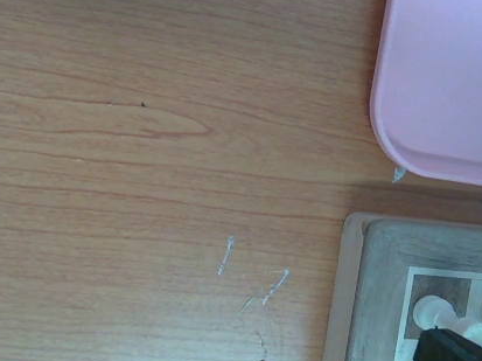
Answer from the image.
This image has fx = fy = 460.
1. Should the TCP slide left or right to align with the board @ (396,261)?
Right
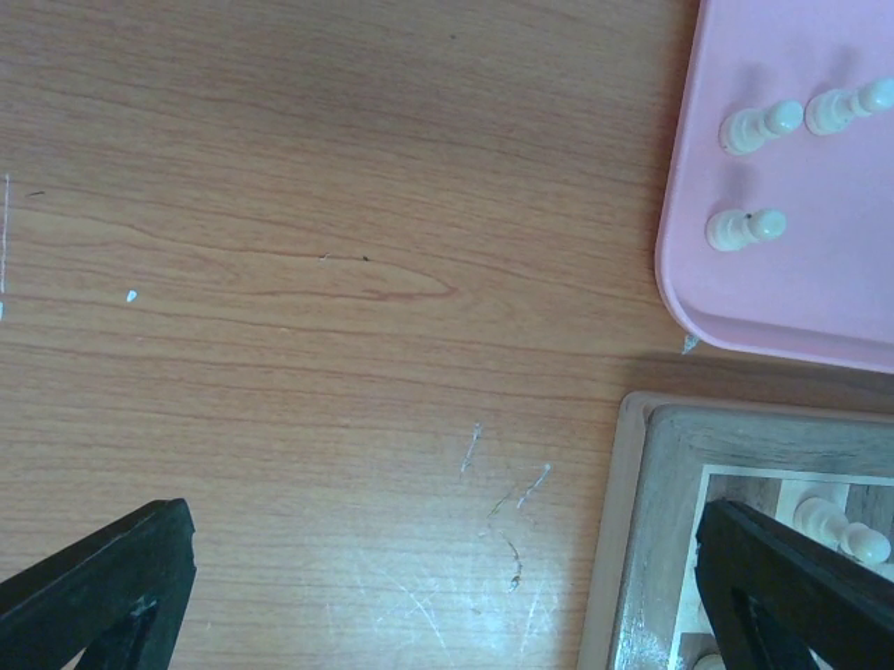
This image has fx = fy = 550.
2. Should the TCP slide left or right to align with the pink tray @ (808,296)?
Right
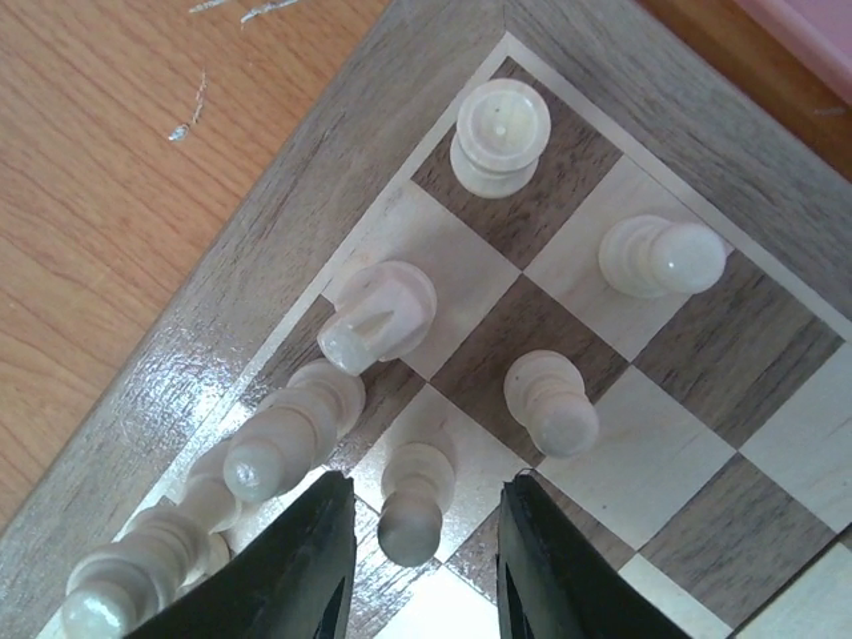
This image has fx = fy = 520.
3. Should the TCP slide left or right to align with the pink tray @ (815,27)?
Right
